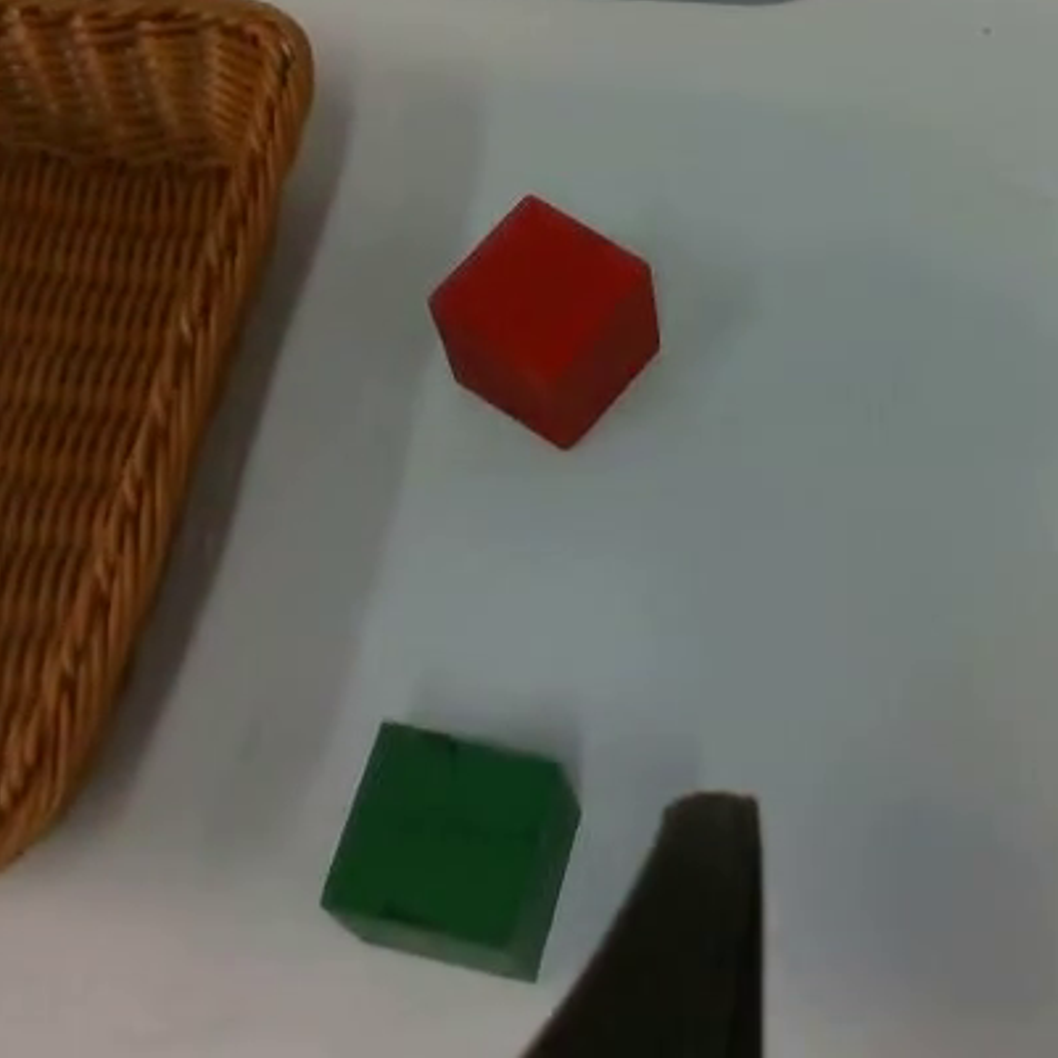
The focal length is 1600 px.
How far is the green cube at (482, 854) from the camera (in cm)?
44.0
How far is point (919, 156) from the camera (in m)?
0.568
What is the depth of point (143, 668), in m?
0.486
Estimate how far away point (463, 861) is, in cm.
40.8
